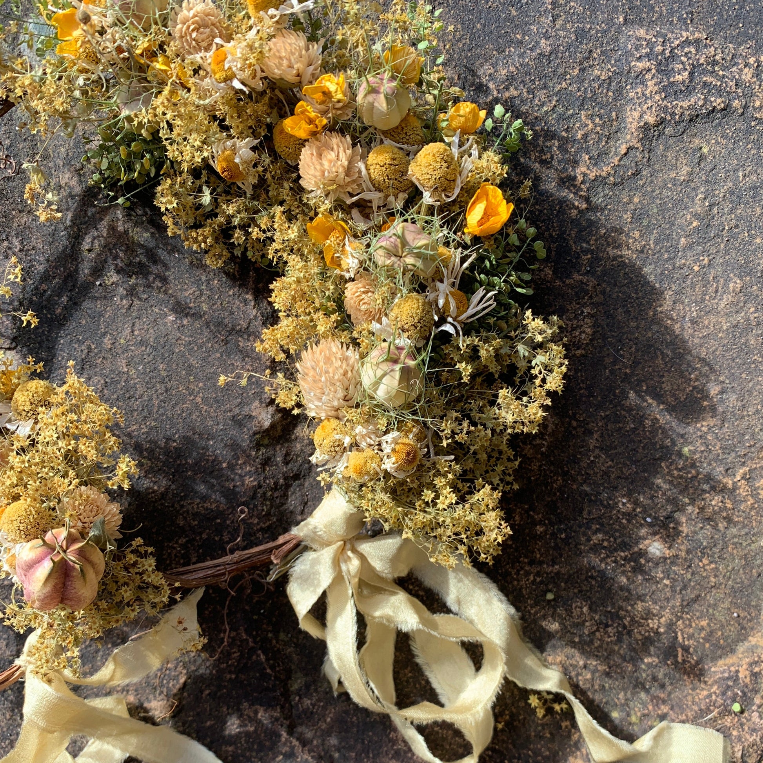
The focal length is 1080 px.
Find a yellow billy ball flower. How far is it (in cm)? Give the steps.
Position in the image: (435, 169)
Endpoints: (425, 146), (447, 196)
Apparent span = √((447 − 425)² + (196 − 146)²) = 55 px
Real span ≈ 2.1 cm
Distance from the camera = focal length × real span ÷ apparent span = 1080 × 2.1 ÷ 55 = 41.2 cm
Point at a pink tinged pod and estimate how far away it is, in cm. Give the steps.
Position in the image: (59, 570)
Endpoints: (16, 575), (105, 565)
Apparent span = √((105 − 16)² + (575 − 565)²) = 90 px
Real span ≈ 3.4 cm
Distance from the camera = focal length × real span ÷ apparent span = 1080 × 3.4 ÷ 90 = 40.8 cm
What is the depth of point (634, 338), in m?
0.46
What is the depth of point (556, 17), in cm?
46.0
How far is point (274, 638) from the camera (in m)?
0.47
